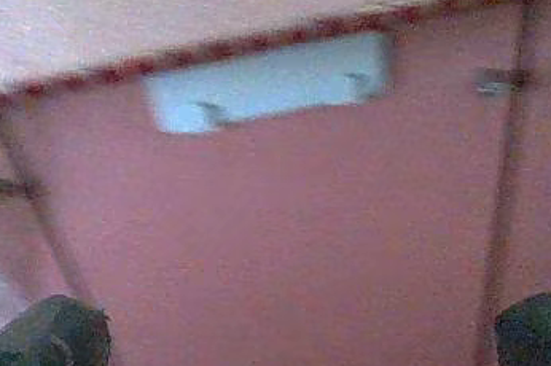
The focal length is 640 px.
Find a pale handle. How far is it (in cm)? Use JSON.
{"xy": [263, 83], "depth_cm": 40.4}
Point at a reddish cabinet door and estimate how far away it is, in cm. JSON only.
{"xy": [273, 301], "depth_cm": 56.2}
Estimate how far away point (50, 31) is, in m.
0.342
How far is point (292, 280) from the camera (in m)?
0.547
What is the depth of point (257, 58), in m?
0.384
